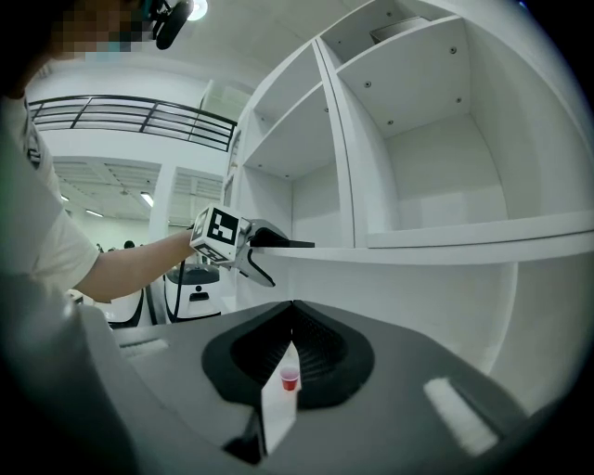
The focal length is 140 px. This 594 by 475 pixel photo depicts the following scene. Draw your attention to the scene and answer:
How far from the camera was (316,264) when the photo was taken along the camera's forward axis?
513 millimetres

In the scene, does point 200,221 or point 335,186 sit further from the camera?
point 335,186

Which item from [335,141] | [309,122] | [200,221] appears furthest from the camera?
[309,122]

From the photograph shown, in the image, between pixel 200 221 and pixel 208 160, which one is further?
pixel 208 160

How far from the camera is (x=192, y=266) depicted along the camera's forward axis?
1.131 meters

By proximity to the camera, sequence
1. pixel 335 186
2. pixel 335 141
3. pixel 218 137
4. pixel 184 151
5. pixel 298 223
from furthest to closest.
pixel 218 137, pixel 184 151, pixel 298 223, pixel 335 186, pixel 335 141

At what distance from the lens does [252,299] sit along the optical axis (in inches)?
19.68

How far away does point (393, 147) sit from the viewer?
32.5 cm

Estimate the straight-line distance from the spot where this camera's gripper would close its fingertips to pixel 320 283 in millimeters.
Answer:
415

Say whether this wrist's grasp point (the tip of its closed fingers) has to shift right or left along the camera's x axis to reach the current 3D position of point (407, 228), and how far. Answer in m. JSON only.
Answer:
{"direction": "right", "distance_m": 0.289}

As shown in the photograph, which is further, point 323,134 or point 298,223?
point 298,223

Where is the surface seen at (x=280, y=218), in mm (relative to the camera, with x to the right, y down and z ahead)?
(-67, -70, 590)

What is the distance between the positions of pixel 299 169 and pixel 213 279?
49.19 inches

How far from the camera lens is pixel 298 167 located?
1.752 ft

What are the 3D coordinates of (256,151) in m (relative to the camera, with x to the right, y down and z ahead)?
(-0.138, -0.287, 0.435)

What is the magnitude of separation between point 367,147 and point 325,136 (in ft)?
0.780

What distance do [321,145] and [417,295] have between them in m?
0.506

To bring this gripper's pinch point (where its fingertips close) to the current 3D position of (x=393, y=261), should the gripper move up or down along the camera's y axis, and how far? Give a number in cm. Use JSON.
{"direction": "up", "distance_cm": 2.9}

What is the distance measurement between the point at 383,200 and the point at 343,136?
120mm

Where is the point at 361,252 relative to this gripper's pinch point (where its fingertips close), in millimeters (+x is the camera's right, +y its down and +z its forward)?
(76, -34, 35)

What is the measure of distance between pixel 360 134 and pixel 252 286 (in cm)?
54.5

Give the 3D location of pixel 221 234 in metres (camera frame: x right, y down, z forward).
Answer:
(-0.125, -0.001, 0.218)

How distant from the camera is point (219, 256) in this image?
0.224 m

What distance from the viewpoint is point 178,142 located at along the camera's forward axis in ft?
5.037

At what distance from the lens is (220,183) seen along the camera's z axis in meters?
2.276

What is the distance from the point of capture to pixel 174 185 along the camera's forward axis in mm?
1612

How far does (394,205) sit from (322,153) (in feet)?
0.996
